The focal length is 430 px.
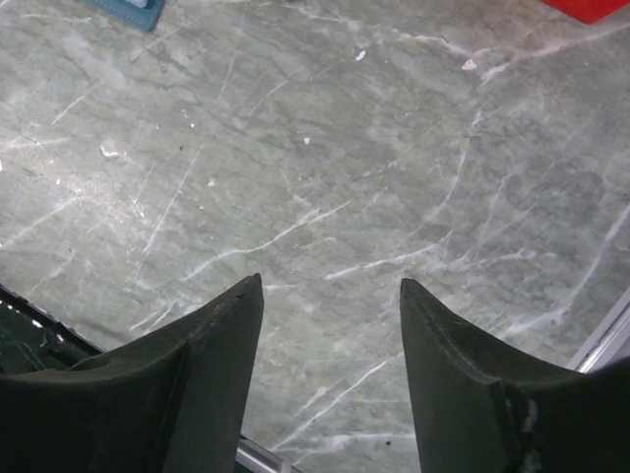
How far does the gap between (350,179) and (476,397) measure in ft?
0.81

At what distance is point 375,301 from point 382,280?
16 mm

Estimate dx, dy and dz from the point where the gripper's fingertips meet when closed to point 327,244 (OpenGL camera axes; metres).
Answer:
(0.004, 0.012, -0.158)

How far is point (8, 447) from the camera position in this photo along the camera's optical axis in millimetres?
46

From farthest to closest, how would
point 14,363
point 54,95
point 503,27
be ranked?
point 14,363 > point 54,95 > point 503,27

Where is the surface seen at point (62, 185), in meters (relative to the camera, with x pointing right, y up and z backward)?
(-0.176, 0.036, -0.310)

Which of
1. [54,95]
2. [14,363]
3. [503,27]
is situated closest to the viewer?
[503,27]

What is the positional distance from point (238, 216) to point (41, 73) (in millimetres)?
162

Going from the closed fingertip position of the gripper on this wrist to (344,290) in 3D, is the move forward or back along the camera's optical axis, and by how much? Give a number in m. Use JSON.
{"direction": "forward", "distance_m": 0.163}

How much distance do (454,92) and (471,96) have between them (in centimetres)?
1.2

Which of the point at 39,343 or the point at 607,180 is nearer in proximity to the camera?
the point at 607,180

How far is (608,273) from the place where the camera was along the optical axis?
301 millimetres

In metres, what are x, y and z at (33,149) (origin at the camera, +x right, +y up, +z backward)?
(-0.194, 0.060, -0.307)

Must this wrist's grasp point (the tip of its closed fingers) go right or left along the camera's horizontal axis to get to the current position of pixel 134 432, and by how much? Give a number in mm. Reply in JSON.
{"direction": "left", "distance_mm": 31}

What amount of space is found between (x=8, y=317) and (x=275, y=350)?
195mm

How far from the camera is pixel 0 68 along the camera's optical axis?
30.0cm

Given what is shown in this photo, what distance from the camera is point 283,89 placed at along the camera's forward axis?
0.29 metres

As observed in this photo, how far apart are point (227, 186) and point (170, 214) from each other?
0.04 metres

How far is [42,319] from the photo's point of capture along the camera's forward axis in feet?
1.07

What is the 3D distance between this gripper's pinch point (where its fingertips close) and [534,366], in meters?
0.09

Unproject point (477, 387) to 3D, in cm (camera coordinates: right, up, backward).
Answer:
(2.4, -2.2, -6.0)

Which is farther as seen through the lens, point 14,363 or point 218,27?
point 14,363

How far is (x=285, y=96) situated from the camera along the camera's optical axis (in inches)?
11.56

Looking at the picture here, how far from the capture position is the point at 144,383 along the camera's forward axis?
6.6cm

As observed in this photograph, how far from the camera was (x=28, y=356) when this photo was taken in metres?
0.32

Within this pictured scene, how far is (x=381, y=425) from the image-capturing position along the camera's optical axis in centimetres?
32.6

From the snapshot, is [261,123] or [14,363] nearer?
[261,123]
